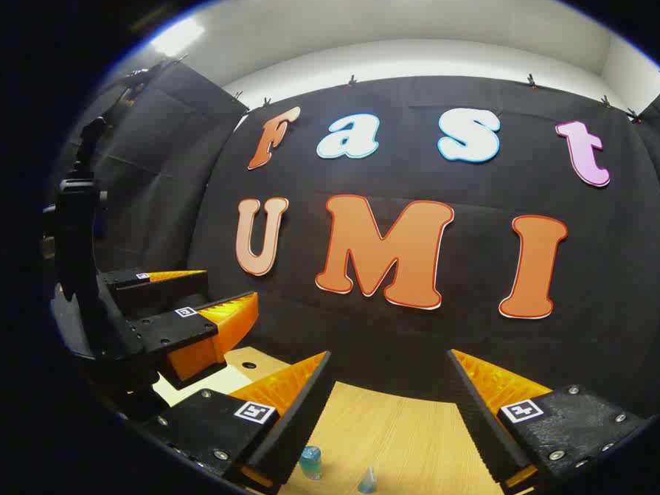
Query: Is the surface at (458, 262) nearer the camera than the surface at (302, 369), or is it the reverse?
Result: surface at (302, 369)
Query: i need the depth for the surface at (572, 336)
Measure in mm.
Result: 320
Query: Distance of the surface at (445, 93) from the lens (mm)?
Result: 552
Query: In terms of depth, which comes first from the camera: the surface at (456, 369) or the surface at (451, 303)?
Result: surface at (456, 369)
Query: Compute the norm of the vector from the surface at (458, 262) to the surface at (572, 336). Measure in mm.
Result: 429
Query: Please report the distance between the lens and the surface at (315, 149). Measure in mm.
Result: 766
